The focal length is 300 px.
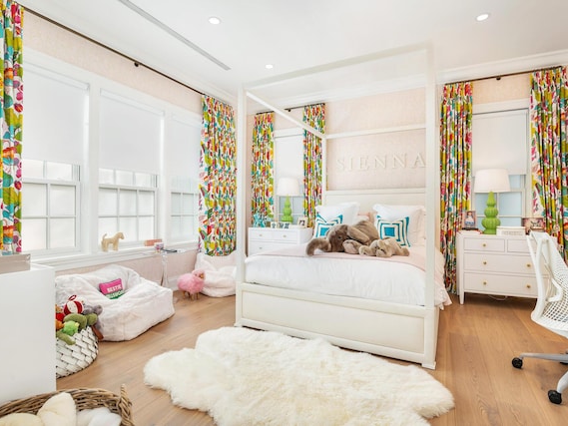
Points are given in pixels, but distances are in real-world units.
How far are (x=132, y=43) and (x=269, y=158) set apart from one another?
7.33ft

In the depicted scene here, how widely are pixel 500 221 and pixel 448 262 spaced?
0.74 meters

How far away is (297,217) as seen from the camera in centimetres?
469

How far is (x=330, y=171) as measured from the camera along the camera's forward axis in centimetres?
437

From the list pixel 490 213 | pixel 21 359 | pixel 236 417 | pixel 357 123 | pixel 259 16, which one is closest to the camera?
pixel 21 359

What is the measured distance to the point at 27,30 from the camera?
8.34 ft

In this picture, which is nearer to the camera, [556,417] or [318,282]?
[556,417]

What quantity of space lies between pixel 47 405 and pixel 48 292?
0.38m

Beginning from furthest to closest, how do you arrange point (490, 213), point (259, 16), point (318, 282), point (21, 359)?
point (490, 213) > point (259, 16) > point (318, 282) > point (21, 359)

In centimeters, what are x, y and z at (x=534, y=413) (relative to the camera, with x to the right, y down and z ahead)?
(125, 100, 146)

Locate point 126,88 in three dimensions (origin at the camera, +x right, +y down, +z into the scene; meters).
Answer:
(-1.66, -1.32, 3.29)

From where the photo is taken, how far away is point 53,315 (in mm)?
1192

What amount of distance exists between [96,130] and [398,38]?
310cm

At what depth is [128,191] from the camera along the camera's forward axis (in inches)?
138

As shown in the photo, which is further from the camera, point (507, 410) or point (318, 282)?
point (318, 282)

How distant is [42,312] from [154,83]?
3.14 meters

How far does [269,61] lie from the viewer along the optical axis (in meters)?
3.50

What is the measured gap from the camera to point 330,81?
12.9 ft

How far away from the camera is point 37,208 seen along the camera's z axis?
2767mm

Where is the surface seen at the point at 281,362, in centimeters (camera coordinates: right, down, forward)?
(-2, 95, 194)

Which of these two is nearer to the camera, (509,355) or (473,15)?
(509,355)

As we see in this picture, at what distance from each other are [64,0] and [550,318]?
4.13 metres

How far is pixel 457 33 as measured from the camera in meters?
2.81
